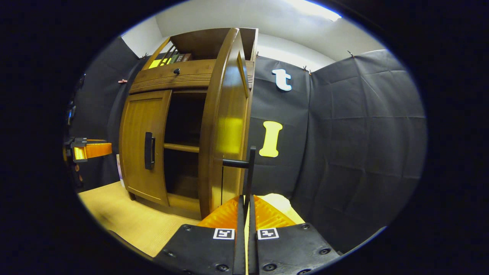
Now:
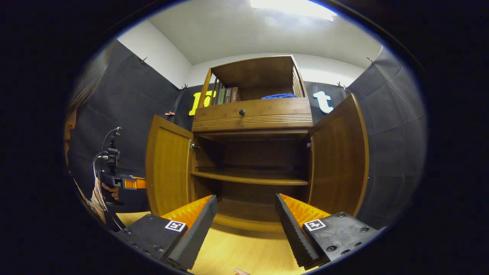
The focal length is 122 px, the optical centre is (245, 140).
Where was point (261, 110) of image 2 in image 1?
[197, 70]
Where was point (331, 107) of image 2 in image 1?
[288, 85]
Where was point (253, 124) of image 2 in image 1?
[184, 83]
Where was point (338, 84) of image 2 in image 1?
[304, 67]
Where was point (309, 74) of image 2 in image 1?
[276, 53]
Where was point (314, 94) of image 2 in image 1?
[273, 70]
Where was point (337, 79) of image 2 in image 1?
[305, 63]
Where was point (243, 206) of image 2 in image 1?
[182, 180]
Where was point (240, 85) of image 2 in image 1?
[194, 52]
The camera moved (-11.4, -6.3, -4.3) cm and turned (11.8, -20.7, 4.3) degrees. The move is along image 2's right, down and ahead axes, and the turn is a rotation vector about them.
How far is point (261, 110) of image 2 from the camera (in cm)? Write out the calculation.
Match in image 1: (197, 70)
Lens distortion: too large to triangulate
Depth by eye ≈ 49.0 cm
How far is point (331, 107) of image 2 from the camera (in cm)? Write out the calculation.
Match in image 1: (288, 85)
Lens distortion: too large to triangulate
Depth by eye ≈ 92.9 cm
